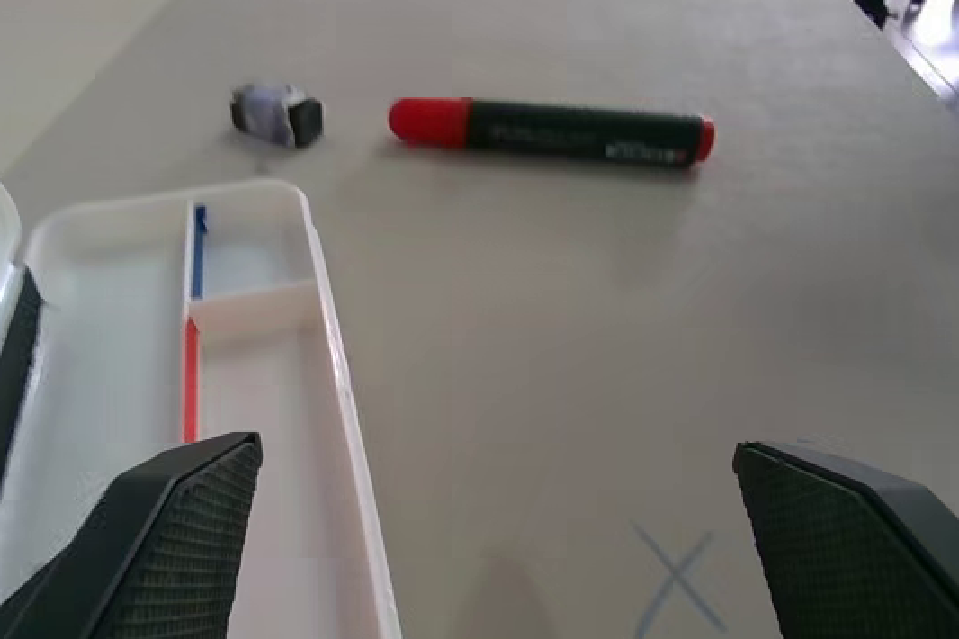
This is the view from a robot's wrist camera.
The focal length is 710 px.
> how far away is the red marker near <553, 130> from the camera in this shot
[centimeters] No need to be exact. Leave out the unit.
28
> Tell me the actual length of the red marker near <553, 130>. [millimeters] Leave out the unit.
127
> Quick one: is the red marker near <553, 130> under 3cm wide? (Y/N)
Y
